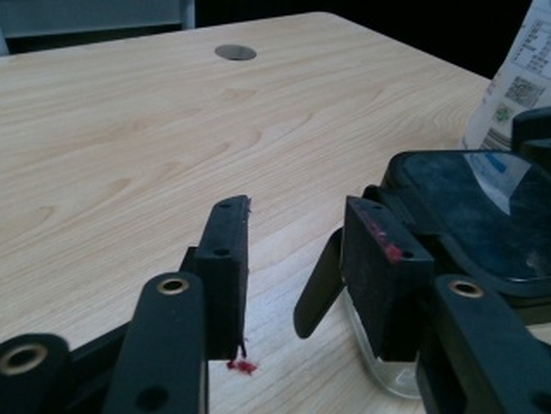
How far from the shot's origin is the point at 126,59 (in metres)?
0.384

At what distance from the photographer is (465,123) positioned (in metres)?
0.381

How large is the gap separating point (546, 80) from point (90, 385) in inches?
11.57

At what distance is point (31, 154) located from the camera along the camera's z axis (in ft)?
0.833

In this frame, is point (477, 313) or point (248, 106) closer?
point (477, 313)

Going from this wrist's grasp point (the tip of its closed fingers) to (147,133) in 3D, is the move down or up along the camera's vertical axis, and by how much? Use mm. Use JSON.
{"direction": "up", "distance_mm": 65}

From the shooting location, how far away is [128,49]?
1.325 feet

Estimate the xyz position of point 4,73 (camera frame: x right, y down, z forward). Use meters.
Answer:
(-0.249, -0.122, 0.330)

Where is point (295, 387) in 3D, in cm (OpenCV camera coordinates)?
(0.9, 8.0, 16.6)

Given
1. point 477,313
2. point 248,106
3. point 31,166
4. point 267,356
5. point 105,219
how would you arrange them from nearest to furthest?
point 477,313 → point 267,356 → point 105,219 → point 31,166 → point 248,106

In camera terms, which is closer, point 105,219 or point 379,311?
point 379,311

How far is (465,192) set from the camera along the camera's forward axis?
14.1cm

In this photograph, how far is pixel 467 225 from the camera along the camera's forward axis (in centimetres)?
11.5

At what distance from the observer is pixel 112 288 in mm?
188

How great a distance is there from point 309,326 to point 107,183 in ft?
0.548

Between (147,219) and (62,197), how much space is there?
5.7 centimetres

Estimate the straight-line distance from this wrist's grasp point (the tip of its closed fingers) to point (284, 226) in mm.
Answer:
125

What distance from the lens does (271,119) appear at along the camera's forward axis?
0.333m

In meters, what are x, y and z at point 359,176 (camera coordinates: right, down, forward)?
(0.063, -0.023, 0.289)

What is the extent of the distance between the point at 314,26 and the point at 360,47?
0.281ft

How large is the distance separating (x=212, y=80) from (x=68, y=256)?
241 millimetres

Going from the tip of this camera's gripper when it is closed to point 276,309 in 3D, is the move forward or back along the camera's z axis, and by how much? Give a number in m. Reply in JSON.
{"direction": "forward", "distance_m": 0.080}

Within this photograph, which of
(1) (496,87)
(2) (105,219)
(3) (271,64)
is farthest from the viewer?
(3) (271,64)

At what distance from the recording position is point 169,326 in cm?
6.0

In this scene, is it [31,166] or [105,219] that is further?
[31,166]

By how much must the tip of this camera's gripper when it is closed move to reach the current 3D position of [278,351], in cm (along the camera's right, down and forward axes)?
(-0.4, 6.1, 6.3)

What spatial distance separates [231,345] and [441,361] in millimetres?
41
